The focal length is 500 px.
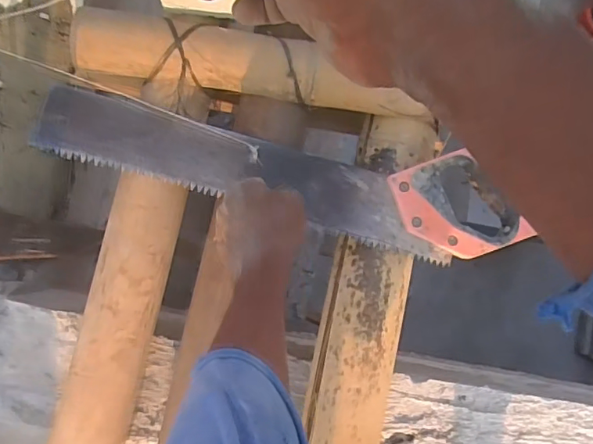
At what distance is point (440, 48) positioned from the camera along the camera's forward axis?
0.581 feet

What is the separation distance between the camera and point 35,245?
47.2 centimetres

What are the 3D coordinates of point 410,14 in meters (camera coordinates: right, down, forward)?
(0.040, -0.073, 0.177)

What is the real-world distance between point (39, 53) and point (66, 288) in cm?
32.3

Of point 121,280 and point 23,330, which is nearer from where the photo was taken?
point 121,280

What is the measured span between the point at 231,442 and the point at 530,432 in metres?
0.505

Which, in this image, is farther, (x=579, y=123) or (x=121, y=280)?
(x=121, y=280)

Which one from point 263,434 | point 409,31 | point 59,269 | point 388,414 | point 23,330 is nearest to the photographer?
point 409,31

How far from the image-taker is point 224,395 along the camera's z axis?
11.48 inches

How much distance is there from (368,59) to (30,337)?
0.503m

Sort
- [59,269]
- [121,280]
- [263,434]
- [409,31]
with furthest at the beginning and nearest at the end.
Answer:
[59,269]
[121,280]
[263,434]
[409,31]

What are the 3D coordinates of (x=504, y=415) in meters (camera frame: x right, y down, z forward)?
(0.255, 0.238, 0.621)

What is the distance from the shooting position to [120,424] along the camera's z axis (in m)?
0.503

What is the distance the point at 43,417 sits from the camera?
542 mm

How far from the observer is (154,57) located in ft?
1.659

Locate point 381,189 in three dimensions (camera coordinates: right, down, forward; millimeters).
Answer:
(88, -34, 526)

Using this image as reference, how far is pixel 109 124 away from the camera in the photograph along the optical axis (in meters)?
0.503

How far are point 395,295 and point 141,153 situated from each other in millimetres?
299

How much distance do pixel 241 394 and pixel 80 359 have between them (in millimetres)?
265

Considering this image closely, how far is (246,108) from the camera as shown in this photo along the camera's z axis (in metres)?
0.538

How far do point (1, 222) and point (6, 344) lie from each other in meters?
0.216

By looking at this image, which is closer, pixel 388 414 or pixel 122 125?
pixel 122 125

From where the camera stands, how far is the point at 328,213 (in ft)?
1.712
